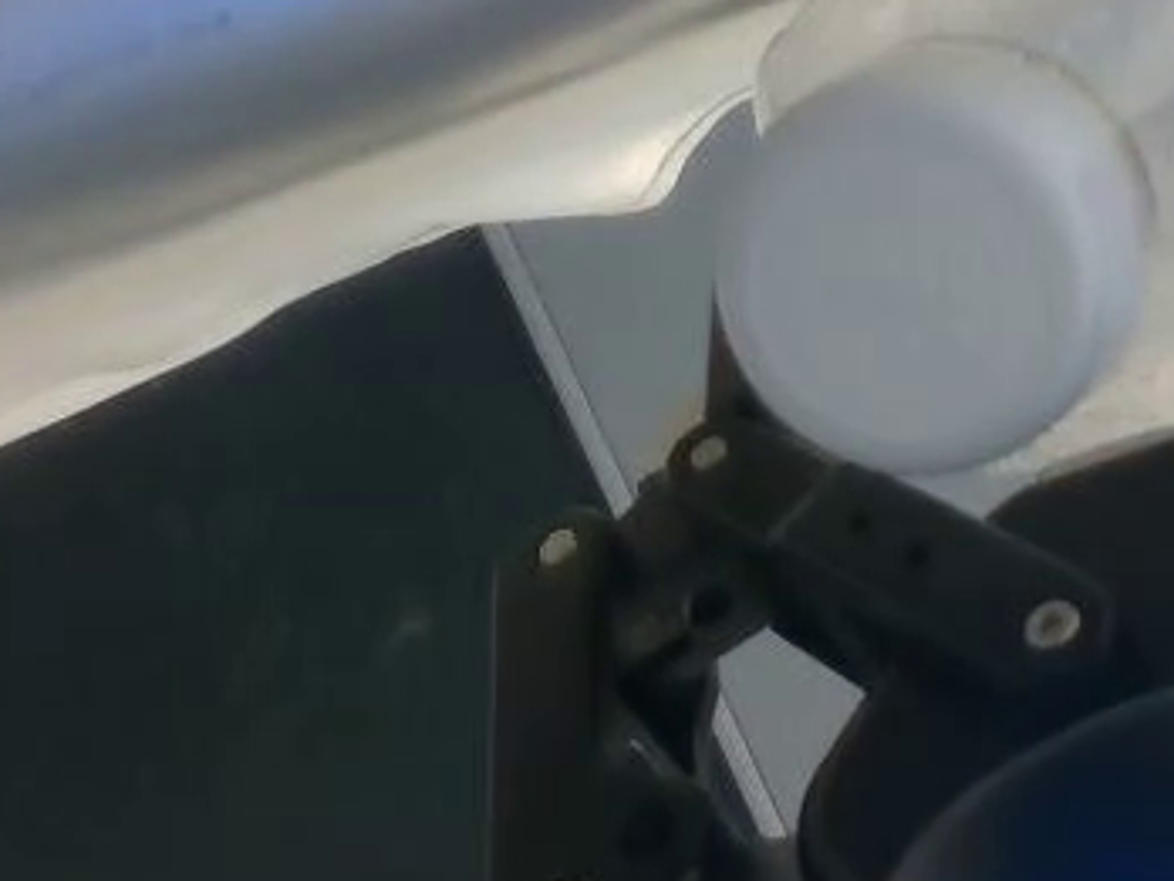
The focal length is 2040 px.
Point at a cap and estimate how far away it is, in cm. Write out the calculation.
Position in the image: (926, 268)
Edge pixels: (786, 110), (1077, 401)
Size in pixels = √((1077 − 786)² + (401 − 110)²) = 412 px
Physical size ≈ 3.0 cm
Distance = focal length × physical size ÷ size in pixels = 2040 × 3.0 ÷ 412 = 14.9 cm
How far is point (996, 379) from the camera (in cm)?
15.2
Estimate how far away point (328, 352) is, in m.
1.171
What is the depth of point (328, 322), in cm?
117.9
